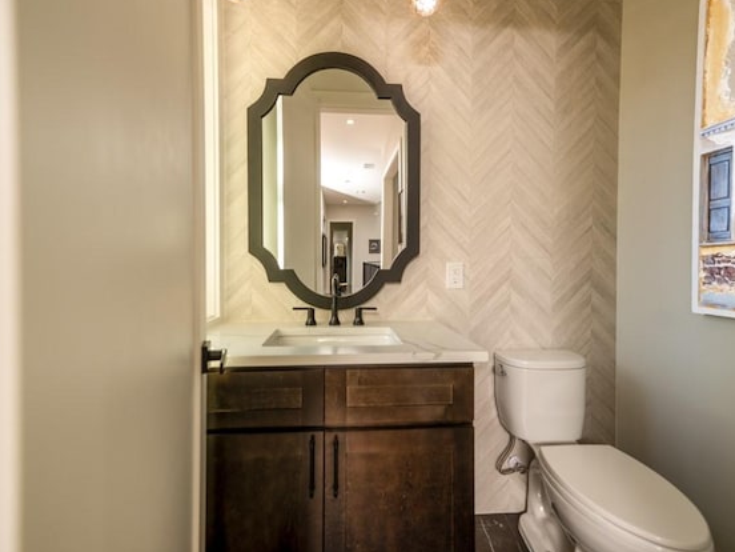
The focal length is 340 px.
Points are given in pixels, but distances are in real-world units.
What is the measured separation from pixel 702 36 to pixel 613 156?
20.5 inches

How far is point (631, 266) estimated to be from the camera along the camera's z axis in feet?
5.10

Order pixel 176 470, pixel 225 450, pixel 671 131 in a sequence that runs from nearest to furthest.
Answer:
pixel 176 470 → pixel 225 450 → pixel 671 131

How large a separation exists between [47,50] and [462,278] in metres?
1.50

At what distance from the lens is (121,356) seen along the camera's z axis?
18.5 inches

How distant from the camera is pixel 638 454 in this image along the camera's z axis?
4.97 feet

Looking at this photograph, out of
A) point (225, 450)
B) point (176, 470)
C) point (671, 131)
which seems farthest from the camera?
point (671, 131)

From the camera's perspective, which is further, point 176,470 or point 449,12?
point 449,12

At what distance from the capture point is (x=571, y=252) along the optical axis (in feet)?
5.37

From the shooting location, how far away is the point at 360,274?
1604mm

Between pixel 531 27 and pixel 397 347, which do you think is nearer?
pixel 397 347

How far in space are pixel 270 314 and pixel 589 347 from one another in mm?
1549

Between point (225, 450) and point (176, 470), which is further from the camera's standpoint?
point (225, 450)

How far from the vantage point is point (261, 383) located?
3.45 ft

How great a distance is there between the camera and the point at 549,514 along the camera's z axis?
1.42m

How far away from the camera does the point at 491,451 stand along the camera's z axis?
1.60 metres

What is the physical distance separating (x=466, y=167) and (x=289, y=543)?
1603 mm

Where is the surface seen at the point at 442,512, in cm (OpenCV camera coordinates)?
(24, 74, 106)

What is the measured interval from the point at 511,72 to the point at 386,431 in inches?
65.9

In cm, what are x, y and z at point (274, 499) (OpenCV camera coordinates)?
(-28, 67, 103)

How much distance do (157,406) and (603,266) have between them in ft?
6.14

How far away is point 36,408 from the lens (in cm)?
32

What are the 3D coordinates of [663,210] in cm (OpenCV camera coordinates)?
(126, -28, 140)
